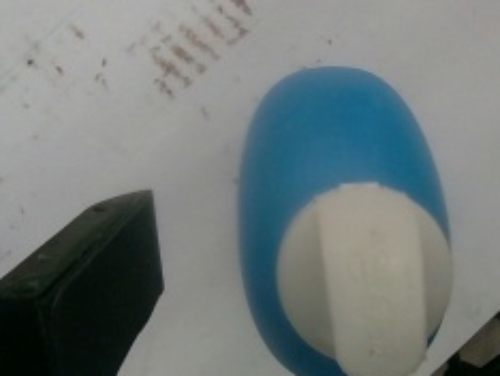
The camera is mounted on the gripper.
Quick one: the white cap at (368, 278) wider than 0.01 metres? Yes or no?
Yes
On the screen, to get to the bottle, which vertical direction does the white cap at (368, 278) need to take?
up
